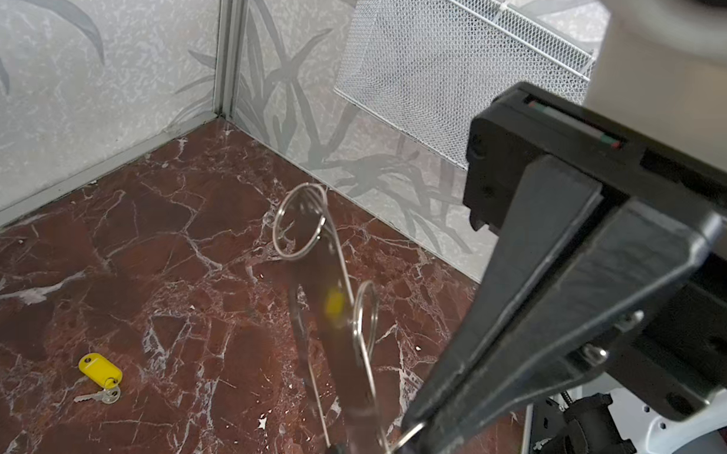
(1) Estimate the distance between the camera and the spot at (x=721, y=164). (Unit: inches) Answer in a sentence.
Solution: The distance between the camera and the spot at (x=721, y=164) comes out to 4.0 inches.
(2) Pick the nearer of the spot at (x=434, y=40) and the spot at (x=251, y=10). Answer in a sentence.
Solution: Of the spot at (x=434, y=40) and the spot at (x=251, y=10), the camera is closer to the spot at (x=434, y=40).
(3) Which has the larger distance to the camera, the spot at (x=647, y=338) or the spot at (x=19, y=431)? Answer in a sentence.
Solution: Comparing the spot at (x=19, y=431) and the spot at (x=647, y=338), the more distant object is the spot at (x=19, y=431).
